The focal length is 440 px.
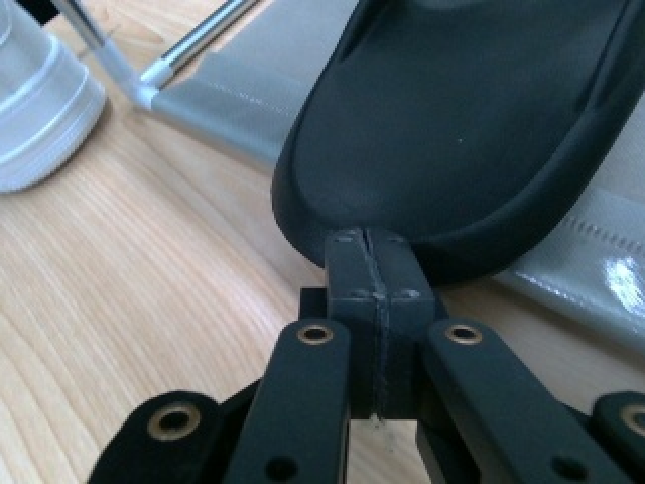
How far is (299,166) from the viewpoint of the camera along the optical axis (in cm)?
13.2

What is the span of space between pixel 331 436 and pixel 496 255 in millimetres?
59

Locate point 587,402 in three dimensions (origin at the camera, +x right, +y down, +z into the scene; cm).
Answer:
(6.8, 4.1, 11.1)

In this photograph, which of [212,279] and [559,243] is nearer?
[559,243]

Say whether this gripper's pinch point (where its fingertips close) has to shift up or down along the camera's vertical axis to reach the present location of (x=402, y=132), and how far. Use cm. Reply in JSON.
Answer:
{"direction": "up", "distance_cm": 3.7}

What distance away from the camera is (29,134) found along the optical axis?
0.203 meters

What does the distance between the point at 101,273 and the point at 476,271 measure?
149 mm

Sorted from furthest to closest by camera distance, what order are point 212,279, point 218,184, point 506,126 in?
point 218,184 > point 212,279 > point 506,126

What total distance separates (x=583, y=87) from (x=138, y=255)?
0.541 feet

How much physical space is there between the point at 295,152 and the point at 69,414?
116mm

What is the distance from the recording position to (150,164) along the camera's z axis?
0.207 m

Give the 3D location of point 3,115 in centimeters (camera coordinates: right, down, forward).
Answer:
(-14.2, -5.6, 19.5)

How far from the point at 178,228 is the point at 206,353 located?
0.058m

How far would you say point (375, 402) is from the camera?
81 mm

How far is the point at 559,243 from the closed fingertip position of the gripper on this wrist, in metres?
0.062

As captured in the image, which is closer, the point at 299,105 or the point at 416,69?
the point at 416,69

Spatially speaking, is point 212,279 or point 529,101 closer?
point 529,101

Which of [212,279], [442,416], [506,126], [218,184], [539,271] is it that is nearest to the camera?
[442,416]

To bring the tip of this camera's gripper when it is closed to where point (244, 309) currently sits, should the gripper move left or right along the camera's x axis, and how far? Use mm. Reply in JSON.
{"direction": "left", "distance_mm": 37}

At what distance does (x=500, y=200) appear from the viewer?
0.093 m

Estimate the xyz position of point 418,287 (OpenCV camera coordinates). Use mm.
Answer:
(17, 8, 79)

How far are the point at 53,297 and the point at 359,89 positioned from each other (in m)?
0.146

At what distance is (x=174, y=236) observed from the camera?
17.8 centimetres

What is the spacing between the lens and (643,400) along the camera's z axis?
5.7 cm

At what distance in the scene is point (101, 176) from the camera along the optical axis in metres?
0.211

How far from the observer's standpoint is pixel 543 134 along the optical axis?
0.321 feet

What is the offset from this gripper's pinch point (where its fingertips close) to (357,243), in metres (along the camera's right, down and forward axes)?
(-0.002, -0.006, -0.017)
